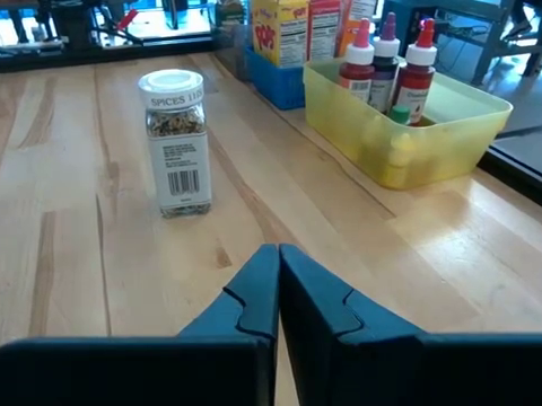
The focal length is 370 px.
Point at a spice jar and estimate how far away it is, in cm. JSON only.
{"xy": [173, 86], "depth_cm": 24.5}
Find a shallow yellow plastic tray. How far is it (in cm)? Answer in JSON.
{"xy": [411, 157], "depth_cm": 31.0}
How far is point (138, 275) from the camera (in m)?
0.254
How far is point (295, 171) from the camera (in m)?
0.358
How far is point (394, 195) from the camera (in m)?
0.328
